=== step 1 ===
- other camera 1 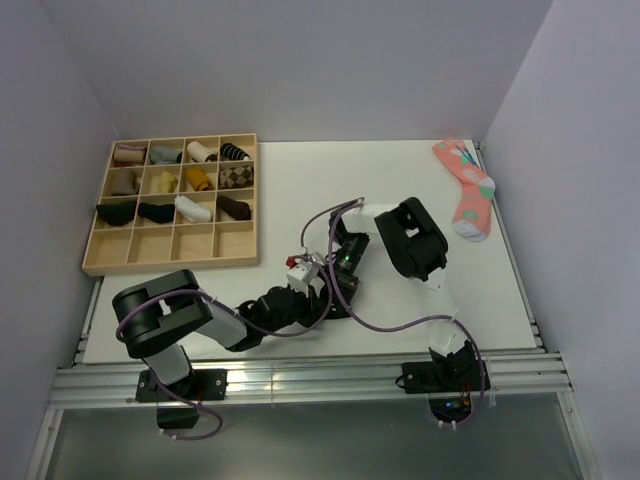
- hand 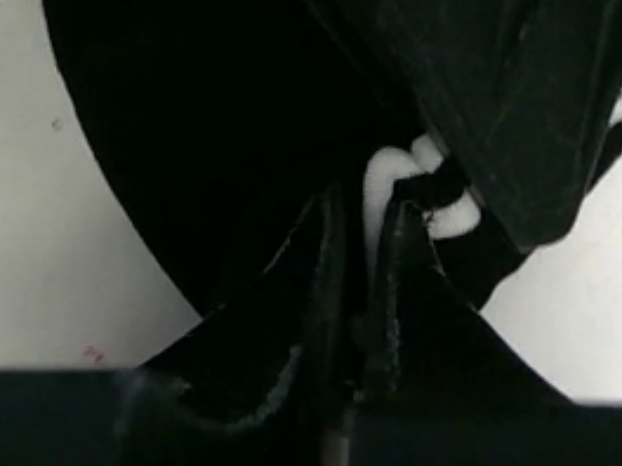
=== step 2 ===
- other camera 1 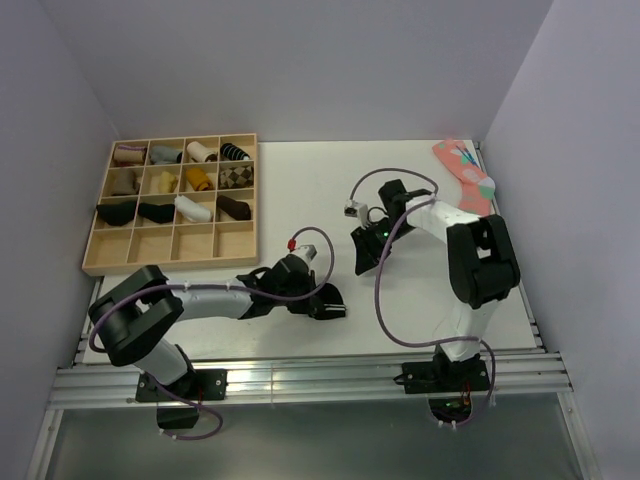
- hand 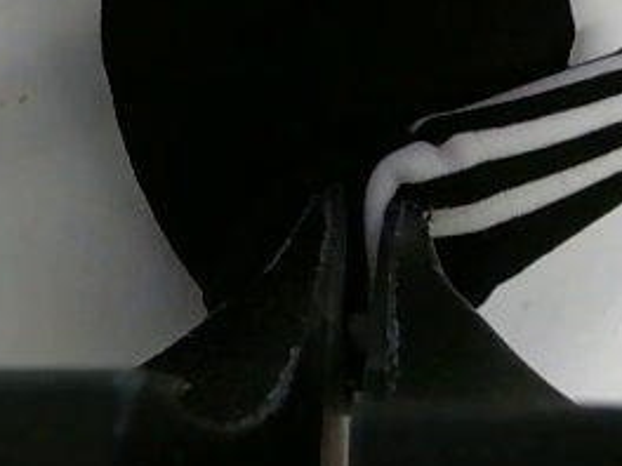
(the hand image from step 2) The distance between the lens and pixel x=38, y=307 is 14.7 centimetres.
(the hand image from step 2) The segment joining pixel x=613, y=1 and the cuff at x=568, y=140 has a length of 4.5 centimetres.
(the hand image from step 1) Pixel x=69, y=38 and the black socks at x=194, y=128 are 2.5 centimetres apart.
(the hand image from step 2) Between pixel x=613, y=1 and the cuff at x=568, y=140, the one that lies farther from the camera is pixel x=613, y=1.
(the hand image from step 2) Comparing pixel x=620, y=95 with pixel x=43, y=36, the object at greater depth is pixel x=620, y=95.
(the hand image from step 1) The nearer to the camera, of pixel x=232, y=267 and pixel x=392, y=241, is pixel x=392, y=241.
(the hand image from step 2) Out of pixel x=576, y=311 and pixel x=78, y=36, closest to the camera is pixel x=78, y=36.
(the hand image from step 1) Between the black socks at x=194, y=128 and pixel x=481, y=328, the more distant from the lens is the black socks at x=194, y=128.
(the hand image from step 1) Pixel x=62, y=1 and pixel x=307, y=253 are 6.6 centimetres apart.
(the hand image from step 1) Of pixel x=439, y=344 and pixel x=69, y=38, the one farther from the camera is pixel x=69, y=38.
